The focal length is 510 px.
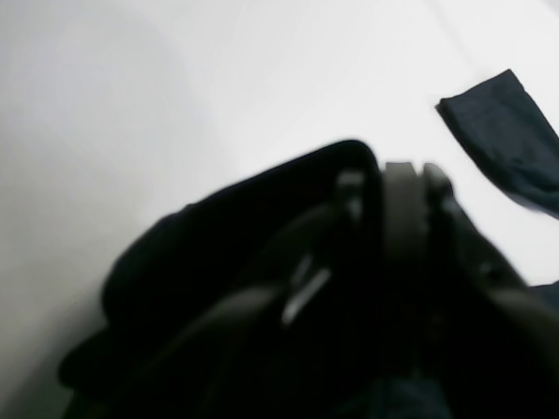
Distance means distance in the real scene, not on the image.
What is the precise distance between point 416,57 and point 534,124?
109 millimetres

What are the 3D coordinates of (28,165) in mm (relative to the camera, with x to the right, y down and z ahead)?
(-104, -18, 245)

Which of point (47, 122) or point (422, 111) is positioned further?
point (422, 111)

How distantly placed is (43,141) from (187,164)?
0.06 metres

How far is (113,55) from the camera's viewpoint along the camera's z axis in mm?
287

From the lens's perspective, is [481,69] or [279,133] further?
[481,69]

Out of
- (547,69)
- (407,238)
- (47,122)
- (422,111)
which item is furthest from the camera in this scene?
(547,69)

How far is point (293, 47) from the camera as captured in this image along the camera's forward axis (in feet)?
1.10

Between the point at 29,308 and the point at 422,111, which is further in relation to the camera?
the point at 422,111

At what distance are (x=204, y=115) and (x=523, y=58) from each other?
0.999ft

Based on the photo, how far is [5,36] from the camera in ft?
0.90

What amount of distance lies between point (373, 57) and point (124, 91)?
16.9cm

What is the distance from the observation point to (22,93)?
0.26m

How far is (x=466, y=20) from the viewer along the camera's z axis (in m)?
0.42

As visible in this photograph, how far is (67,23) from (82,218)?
11.1cm

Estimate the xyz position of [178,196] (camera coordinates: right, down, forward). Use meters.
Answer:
(-0.046, -0.006, 0.260)

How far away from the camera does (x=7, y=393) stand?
203 millimetres

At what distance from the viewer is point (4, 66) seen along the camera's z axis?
0.868 ft

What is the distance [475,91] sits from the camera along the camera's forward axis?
0.37m

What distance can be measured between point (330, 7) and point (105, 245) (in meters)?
0.23

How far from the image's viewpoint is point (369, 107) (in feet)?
1.09

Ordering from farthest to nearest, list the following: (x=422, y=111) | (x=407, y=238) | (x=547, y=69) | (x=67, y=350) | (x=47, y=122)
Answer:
(x=547, y=69)
(x=422, y=111)
(x=47, y=122)
(x=67, y=350)
(x=407, y=238)

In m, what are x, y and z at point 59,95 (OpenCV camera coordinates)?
(-0.100, -0.053, 0.266)
